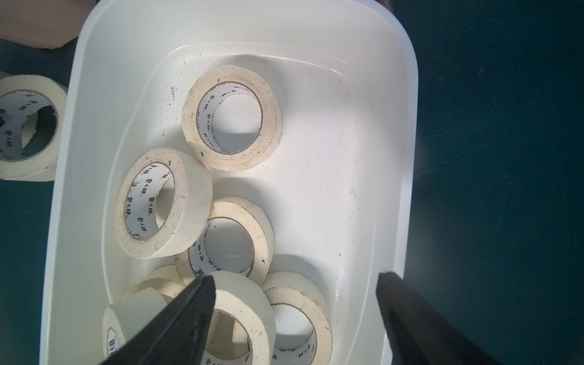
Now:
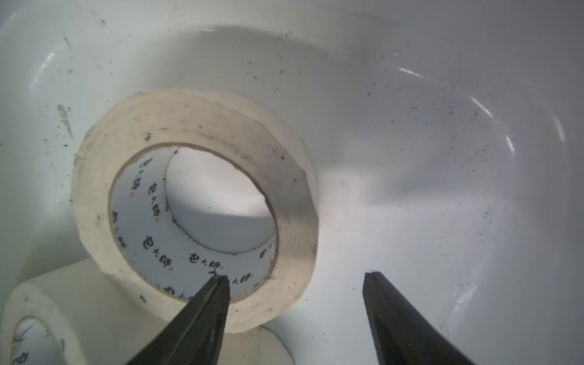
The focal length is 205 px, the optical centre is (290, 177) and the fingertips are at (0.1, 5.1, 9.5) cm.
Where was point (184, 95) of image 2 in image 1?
[232, 66]
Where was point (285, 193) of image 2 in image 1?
[265, 96]
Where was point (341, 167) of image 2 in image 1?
[292, 106]
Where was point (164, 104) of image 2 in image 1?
[225, 68]
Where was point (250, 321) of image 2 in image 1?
[250, 160]
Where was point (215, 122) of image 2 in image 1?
[242, 75]
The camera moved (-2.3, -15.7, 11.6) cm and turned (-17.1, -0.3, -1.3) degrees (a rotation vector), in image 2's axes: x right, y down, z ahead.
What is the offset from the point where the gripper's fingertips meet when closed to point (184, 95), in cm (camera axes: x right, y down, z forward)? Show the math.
Same point in image 1: (232, 66)
Lens distortion: small, but non-square pixels can throw off triangulation
Estimated depth ≈ 7.7 cm
Right of the camera ≈ -4.0 cm
Down from the camera ≈ -2.9 cm
From the fingertips = (right, down, depth) - fingertips = (-4.0, -2.9, 7.7) - (0.1, 5.1, 9.5) = (-4.1, -8.0, -1.8) cm
Between the fingers? no
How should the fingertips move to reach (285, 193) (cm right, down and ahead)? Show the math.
Same point in image 1: (265, 96)
Lens distortion: small, but non-square pixels can throw off triangulation
Estimated depth ≈ 8.2 cm
Right of the camera = (x - centre x) * depth / focal length = (285 - 290) * 8.2 / 205 = -0.2 cm
Down from the camera = (y - centre y) * depth / focal length = (193 - 177) * 8.2 / 205 = 0.6 cm
From the fingertips = (right, down, depth) - fingertips = (-0.2, 0.6, 8.2) - (0.1, 5.1, 9.5) = (-0.3, -4.5, -1.3) cm
Between the fingers? no
